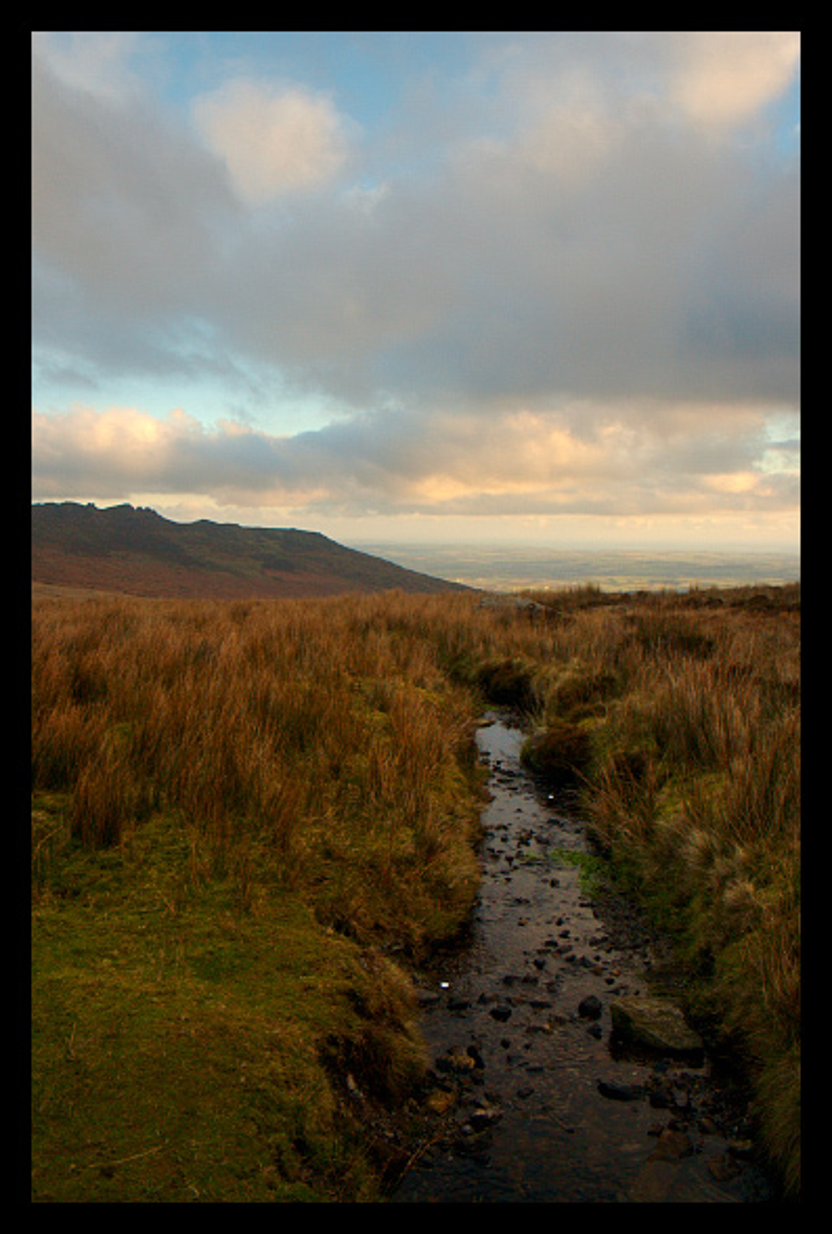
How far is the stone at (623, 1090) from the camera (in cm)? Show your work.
Edges: (596, 1087), (643, 1095)
Actual size ≈ 21.7 cm
Size in pixels = √((643 - 596)² + (1095 - 1087)²) = 48 px
Focal length ≈ 680 px
Distance from the camera = focal length × actual size / size in pixels = 680 × 21.7 / 48 = 307.4 cm
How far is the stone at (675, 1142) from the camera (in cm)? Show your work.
Edges: (652, 1150), (693, 1150)
Actual size ≈ 16.6 cm
Size in pixels = 693 - 652 = 41 px
Distance from the camera = focal length × actual size / size in pixels = 680 × 16.6 / 41 = 275.3 cm
